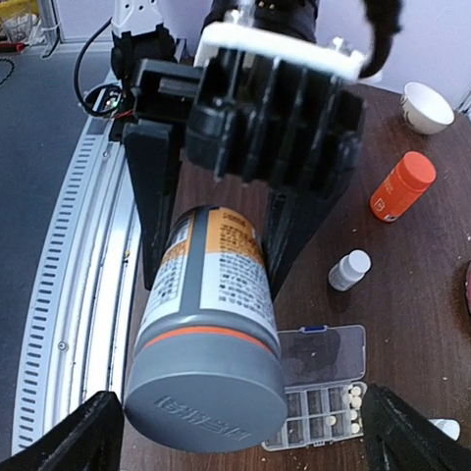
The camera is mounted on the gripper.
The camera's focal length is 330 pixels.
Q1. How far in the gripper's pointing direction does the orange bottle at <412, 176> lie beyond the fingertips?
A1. roughly 0.314 m

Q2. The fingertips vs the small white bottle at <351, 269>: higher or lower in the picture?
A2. lower

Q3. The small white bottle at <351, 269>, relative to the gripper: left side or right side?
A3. right

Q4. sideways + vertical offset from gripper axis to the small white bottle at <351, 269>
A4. right: 0.127 m, then down: 0.096 m

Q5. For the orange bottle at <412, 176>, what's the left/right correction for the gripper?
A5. right: 0.219 m

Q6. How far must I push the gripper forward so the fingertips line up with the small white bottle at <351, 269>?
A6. roughly 0.253 m

